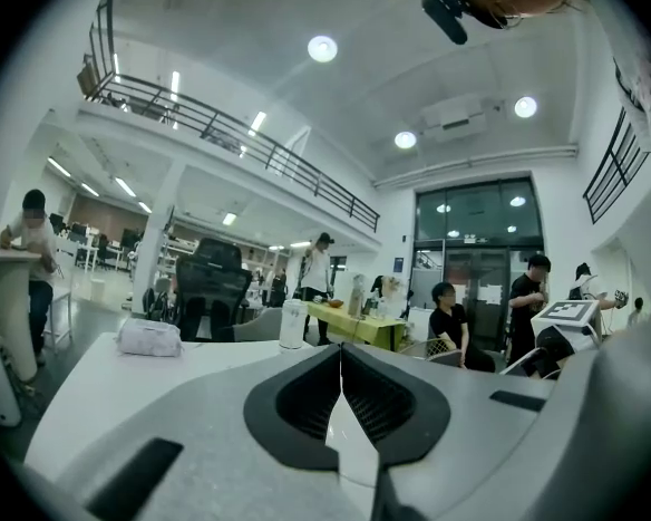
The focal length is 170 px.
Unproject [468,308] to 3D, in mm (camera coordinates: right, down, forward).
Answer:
(3653, 1238, 3412)

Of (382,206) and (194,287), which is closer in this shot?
(194,287)

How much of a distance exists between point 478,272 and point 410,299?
203.9 centimetres

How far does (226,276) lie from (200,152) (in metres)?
2.611

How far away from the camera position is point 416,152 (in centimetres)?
439.9

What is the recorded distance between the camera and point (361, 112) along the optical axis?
3.566 metres

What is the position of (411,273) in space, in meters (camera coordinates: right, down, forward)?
(2.637, 0.411, 4.782)

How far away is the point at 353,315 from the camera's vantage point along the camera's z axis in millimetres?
1669

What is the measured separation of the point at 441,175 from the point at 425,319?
14.133ft

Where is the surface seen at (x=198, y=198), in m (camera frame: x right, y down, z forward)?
(-2.993, -1.467, 3.361)

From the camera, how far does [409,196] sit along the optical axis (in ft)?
16.589

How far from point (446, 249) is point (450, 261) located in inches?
15.02

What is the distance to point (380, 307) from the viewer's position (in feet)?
5.170

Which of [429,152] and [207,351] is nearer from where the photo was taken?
[207,351]

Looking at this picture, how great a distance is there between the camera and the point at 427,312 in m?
3.864

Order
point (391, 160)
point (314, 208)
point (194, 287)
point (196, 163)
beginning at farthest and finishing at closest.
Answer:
point (391, 160)
point (314, 208)
point (196, 163)
point (194, 287)

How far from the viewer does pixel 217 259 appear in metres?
1.029

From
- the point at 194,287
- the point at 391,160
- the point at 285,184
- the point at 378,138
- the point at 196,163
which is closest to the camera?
the point at 194,287

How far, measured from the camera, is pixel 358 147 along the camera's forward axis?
15.815ft

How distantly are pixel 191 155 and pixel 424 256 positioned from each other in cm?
598.1

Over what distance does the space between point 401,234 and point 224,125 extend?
5377 millimetres

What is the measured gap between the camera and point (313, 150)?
4.055 meters
